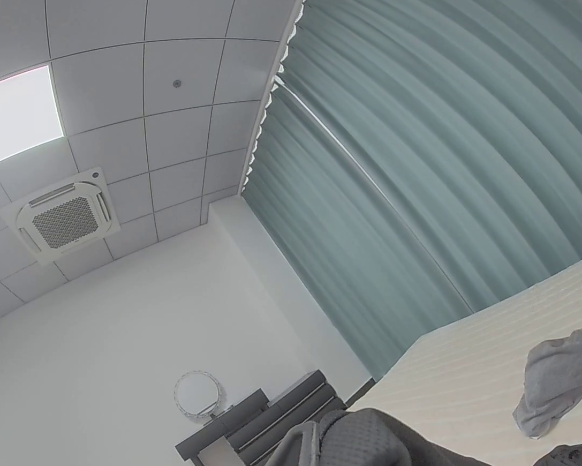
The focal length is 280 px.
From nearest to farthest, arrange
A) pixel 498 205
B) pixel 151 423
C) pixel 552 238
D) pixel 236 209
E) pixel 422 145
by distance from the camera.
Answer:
1. pixel 552 238
2. pixel 498 205
3. pixel 422 145
4. pixel 151 423
5. pixel 236 209

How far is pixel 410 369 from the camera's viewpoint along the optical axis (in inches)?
49.04

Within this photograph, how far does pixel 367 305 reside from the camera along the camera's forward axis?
8.160ft

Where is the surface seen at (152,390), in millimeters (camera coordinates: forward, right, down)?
(2433, -1485, 1559)

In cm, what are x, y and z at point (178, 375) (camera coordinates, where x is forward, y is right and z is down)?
(259.5, -123.4, 145.4)

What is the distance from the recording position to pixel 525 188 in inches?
47.50

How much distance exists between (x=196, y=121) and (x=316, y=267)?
1.847 meters

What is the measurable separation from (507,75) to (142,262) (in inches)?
148.47

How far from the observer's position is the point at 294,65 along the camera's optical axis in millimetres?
2266

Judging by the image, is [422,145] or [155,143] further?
[155,143]

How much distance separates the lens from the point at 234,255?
3.386 m

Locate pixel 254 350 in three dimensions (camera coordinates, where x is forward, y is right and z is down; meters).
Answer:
(2.961, -0.433, 1.318)

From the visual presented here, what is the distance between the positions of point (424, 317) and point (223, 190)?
105.88 inches

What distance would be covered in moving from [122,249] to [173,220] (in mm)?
708

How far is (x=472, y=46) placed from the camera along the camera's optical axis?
1.196 metres

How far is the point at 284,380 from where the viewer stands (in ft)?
9.318

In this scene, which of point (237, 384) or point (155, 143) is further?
point (237, 384)

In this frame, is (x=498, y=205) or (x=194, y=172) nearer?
(x=498, y=205)

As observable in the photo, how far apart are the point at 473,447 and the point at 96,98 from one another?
2627mm

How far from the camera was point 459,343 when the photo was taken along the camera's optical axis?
1.107 meters

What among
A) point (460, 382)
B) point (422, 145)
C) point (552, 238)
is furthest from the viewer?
point (422, 145)

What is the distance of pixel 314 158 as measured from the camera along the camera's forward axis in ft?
8.055

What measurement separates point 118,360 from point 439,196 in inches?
130.82
